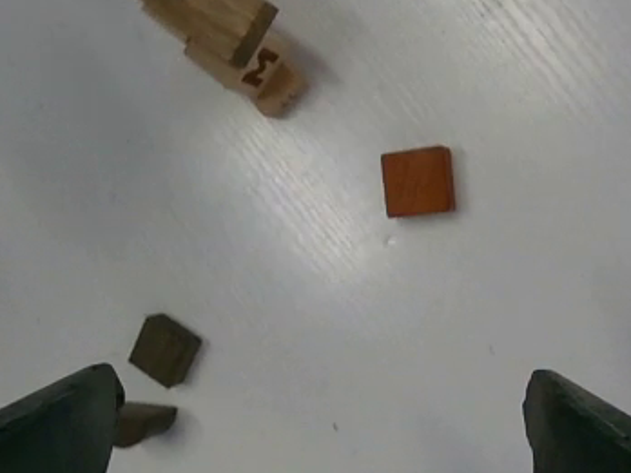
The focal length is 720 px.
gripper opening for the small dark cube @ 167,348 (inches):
1.3
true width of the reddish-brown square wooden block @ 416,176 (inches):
1.2
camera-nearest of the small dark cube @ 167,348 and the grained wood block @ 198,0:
grained wood block
